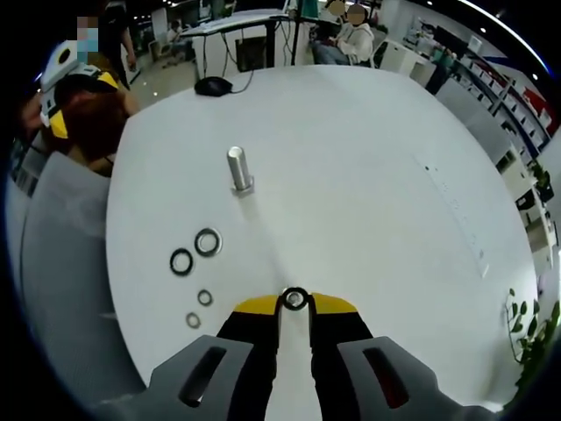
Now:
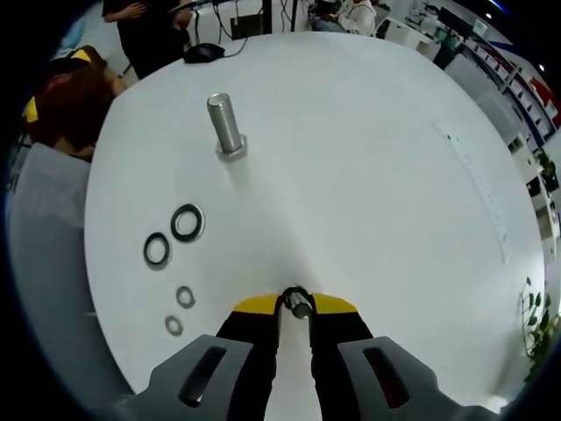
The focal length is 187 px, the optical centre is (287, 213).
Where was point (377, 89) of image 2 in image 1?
[364, 126]
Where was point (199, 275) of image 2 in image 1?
[217, 282]
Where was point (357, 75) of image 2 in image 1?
[348, 114]
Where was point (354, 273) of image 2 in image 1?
[333, 282]
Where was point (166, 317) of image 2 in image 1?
[187, 315]
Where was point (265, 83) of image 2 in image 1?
[268, 124]
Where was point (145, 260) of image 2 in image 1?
[171, 269]
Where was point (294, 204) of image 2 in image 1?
[289, 231]
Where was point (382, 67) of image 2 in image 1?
[372, 102]
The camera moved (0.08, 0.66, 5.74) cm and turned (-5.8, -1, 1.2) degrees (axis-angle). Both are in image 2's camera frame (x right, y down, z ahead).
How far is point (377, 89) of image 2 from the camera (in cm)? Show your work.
In image 1: (364, 126)
Lens distortion: too large to triangulate
Estimated depth ≈ 23.8 cm
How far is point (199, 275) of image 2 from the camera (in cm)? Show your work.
In image 1: (217, 282)
Lens distortion: too large to triangulate
Estimated depth ≈ 13.7 cm
